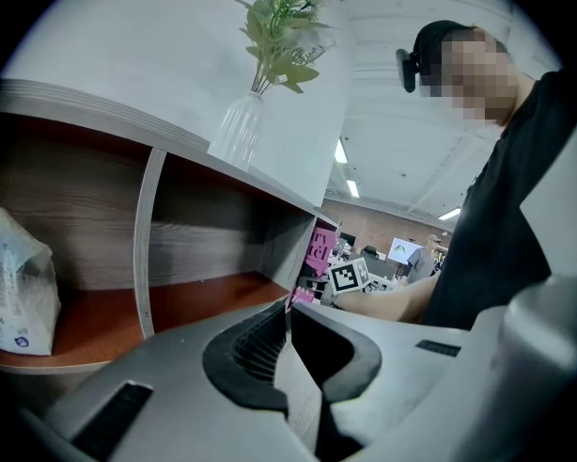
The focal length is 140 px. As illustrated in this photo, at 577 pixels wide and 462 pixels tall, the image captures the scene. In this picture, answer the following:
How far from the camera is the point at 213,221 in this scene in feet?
0.866

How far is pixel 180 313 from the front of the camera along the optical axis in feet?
0.541

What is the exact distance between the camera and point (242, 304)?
24.6cm

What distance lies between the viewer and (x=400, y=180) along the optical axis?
2625mm

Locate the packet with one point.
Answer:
(16, 285)

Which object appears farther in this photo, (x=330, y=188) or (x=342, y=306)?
(x=330, y=188)

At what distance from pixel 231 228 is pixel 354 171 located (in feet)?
11.983

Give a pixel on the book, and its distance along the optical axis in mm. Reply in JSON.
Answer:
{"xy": [319, 251], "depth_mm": 382}

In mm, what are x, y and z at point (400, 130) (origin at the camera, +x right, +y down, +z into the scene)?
(1572, -1422, 1440)

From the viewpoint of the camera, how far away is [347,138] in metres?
2.139

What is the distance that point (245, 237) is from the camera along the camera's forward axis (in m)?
0.346

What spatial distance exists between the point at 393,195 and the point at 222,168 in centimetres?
460.2

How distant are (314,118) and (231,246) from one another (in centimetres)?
50.2

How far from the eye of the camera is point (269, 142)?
1.016 ft

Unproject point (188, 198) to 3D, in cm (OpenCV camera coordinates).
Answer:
(-17.1, -5.7, 21.1)

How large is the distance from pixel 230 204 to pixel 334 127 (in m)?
0.623

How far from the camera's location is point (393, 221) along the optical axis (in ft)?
12.812

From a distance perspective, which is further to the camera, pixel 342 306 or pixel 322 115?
pixel 322 115

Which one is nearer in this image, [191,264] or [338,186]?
[191,264]
